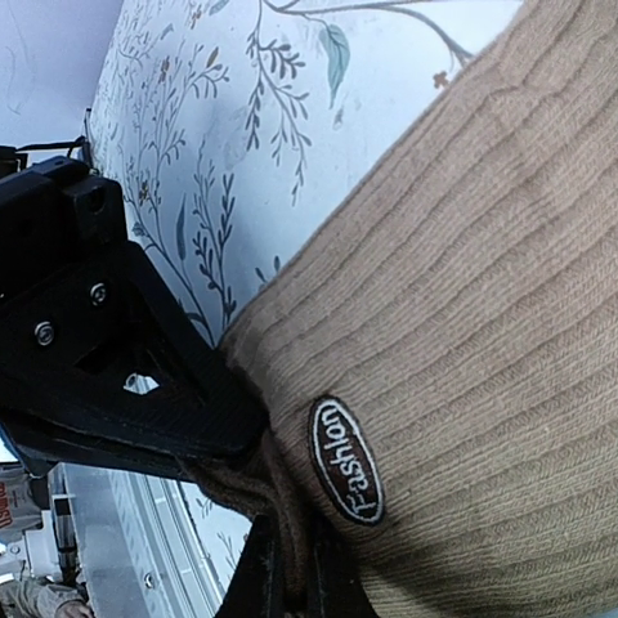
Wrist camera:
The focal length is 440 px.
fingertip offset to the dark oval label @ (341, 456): right: 0.9 cm, up: 2.3 cm, forward: 0.2 cm
